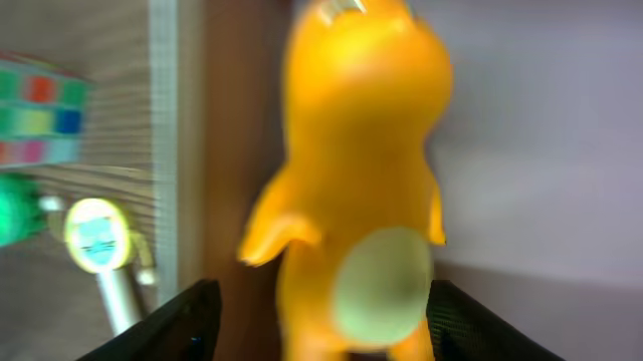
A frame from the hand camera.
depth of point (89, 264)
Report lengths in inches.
8.4 inches
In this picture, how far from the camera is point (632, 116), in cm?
13.3 centimeters
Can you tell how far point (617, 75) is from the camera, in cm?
13.3 centimeters
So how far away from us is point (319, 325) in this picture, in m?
0.106 meters
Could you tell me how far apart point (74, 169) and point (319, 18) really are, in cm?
20.9 centimeters
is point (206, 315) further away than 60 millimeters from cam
yes
